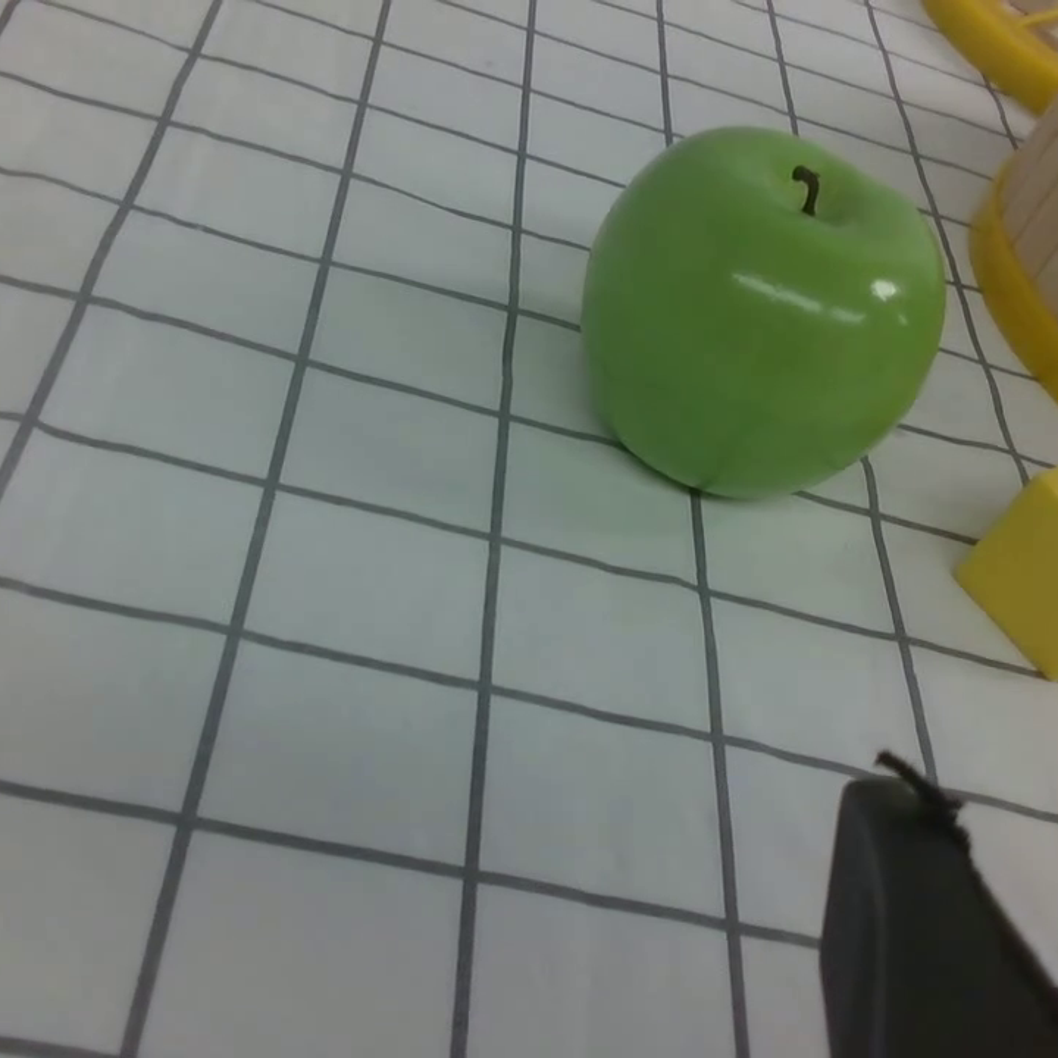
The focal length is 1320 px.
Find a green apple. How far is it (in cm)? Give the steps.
Pixel: (763, 281)
Endpoints: (661, 472), (846, 163)
Apparent size = √((846 − 661)² + (472 − 163)²) = 360 px
True size ≈ 7.7 cm
Depth = focal length × true size / apparent size = 1320 × 7.7 / 360 = 28.2 cm
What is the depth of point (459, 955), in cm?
21.2
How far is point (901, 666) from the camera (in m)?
0.29
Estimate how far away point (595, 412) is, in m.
0.32
